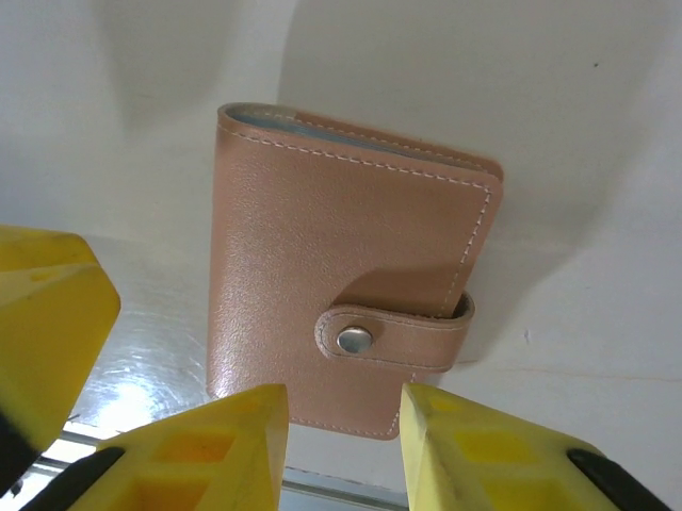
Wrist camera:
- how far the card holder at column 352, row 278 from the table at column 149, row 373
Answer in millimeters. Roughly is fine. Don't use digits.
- one hundred twenty-one millimetres
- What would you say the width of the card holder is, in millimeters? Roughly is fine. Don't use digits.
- seventy-eight millimetres
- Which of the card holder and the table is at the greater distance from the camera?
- the table
